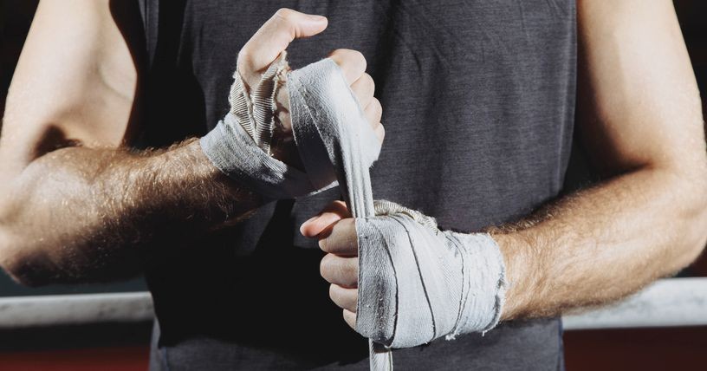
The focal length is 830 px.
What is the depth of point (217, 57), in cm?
77.8
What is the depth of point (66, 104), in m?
0.767
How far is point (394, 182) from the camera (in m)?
0.781
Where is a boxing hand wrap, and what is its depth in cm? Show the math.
Position in the image: (308, 130)
Edge pixels: (212, 161), (356, 100)
Size in the image = sqrt((356 - 212)^2 + (161 - 100)^2) = 156 px
Physical size: about 11.5 cm
Distance = focal length * physical size / size in the image = 830 * 11.5 / 156 = 61.2 cm
